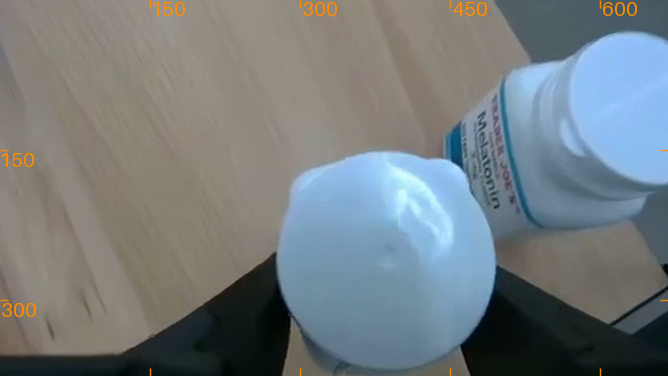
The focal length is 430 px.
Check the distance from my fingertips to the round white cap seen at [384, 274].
1.4 inches
